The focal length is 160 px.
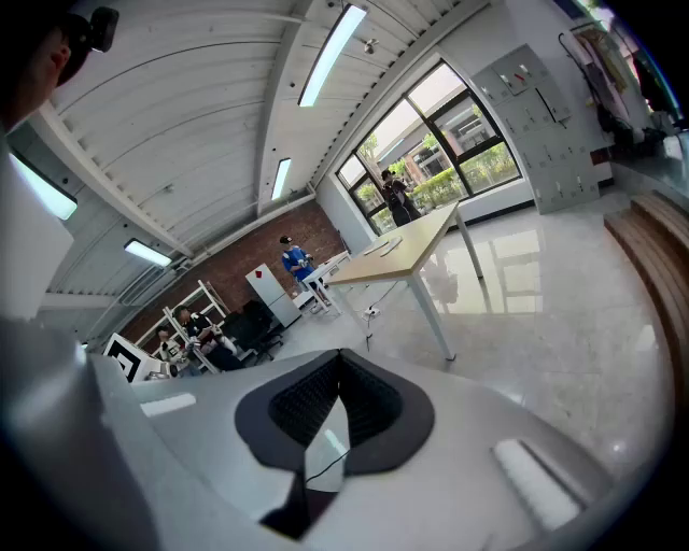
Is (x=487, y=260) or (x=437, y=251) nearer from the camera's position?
(x=487, y=260)

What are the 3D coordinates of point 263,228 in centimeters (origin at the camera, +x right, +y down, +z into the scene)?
(-199.5, -103.0, 376.9)

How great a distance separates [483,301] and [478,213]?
72.01 inches

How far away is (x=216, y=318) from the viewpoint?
2.895m

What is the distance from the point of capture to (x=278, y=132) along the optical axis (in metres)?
1.794

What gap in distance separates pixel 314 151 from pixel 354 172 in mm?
1083

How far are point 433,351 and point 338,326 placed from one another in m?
1.344

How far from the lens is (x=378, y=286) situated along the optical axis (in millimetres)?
2446

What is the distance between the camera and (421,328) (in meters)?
1.196

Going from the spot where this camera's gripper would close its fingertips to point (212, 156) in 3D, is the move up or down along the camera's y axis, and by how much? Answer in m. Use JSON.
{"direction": "up", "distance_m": 1.442}

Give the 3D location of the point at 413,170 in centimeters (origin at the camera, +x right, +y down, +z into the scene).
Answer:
(132.3, -184.4, 259.7)

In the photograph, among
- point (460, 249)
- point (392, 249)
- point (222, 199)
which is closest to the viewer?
point (392, 249)

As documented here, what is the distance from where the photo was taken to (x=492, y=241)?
1.472 metres

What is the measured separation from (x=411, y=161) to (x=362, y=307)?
2702 millimetres

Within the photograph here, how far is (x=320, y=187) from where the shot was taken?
4.162 meters

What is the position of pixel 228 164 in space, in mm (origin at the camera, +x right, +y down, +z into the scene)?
(-1580, -1466, 1736)

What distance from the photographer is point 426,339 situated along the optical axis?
1066mm

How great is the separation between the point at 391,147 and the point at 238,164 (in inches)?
104.42

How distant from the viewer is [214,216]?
2.540m

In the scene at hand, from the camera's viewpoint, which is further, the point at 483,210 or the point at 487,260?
the point at 483,210

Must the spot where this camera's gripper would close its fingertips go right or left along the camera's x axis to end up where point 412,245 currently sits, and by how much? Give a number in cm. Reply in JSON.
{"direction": "right", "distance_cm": 40.3}

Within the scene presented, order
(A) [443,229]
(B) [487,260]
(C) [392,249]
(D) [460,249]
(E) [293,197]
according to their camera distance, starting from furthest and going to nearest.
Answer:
(E) [293,197], (D) [460,249], (B) [487,260], (C) [392,249], (A) [443,229]

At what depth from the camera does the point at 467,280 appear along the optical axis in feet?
4.260

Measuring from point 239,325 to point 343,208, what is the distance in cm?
352.6

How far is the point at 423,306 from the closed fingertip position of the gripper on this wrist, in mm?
751

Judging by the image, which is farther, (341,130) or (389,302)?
(341,130)

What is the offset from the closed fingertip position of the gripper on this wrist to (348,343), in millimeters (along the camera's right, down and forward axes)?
(65, 731, 1515)
